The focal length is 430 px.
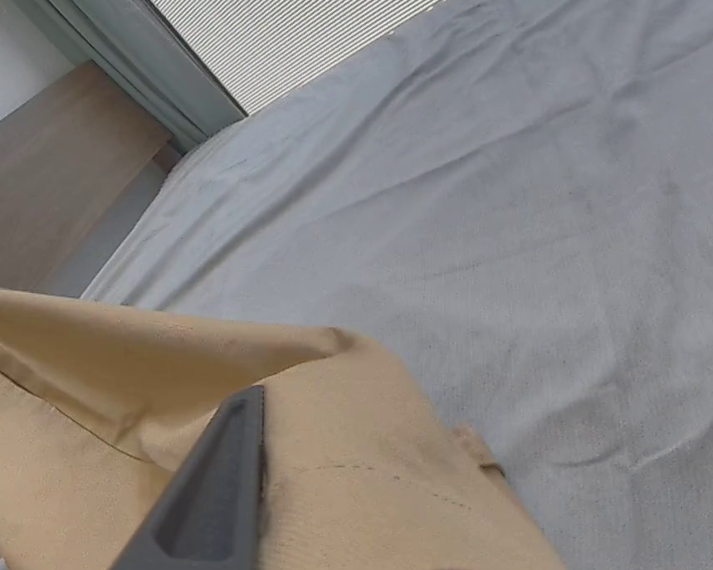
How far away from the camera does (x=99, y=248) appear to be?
103.3 cm

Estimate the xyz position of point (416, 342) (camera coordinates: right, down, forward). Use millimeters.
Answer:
(44, 43, 330)

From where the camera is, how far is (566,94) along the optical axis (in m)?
0.388

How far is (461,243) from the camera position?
0.364 metres

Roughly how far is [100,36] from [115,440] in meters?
1.310

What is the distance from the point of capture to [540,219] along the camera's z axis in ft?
1.073

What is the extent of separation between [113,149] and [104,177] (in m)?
0.103

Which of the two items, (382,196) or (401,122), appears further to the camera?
(401,122)

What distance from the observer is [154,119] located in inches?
48.30

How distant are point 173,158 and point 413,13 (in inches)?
35.08

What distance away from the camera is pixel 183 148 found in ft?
4.251

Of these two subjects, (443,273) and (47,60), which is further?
(47,60)

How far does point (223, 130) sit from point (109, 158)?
1.211 feet

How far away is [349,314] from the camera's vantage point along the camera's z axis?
392 millimetres

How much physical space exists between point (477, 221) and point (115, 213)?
107.5 centimetres

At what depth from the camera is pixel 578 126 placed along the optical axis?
355 millimetres

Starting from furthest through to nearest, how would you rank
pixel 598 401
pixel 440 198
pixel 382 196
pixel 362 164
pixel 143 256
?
pixel 143 256
pixel 362 164
pixel 382 196
pixel 440 198
pixel 598 401

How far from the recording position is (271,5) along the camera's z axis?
1.024m

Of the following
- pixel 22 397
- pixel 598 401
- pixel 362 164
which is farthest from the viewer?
pixel 362 164

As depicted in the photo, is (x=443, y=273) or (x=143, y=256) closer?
(x=443, y=273)

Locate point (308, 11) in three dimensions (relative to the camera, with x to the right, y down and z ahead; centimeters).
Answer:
(-11.2, -75.2, 102.9)

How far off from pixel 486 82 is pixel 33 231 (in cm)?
104.7

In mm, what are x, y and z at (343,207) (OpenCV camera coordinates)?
(-15, -91, 514)
